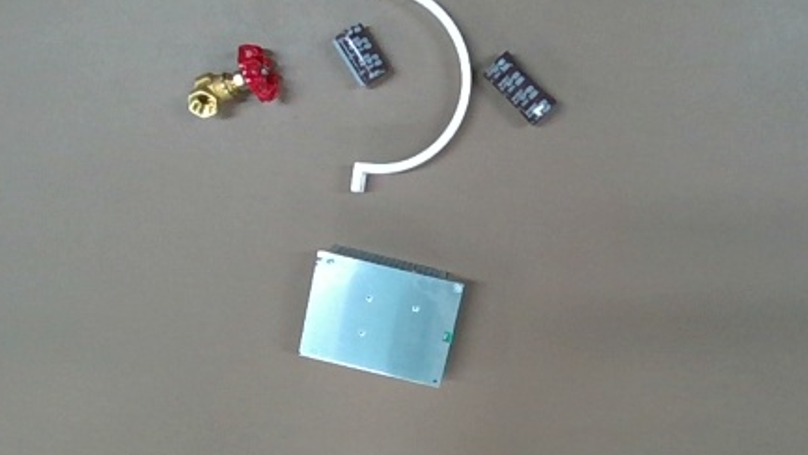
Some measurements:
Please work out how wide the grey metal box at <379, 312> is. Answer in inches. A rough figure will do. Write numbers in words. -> five inches
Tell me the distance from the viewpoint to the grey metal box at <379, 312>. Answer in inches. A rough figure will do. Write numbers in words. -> twenty-five inches
